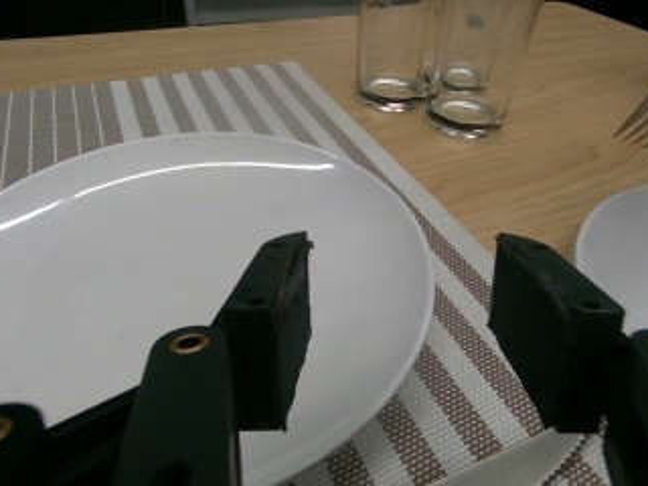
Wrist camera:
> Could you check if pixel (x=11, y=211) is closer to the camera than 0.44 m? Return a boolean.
true
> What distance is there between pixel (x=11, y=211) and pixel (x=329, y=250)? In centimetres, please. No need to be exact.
Somewhere around 15 cm.
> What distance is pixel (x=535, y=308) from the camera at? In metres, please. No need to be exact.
Approximately 0.08 m.
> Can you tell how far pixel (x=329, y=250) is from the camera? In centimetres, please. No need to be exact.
Looks like 25 cm.
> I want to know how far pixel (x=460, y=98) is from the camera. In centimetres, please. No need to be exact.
Maybe 35 cm.
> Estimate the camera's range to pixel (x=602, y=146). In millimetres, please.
About 361 mm.
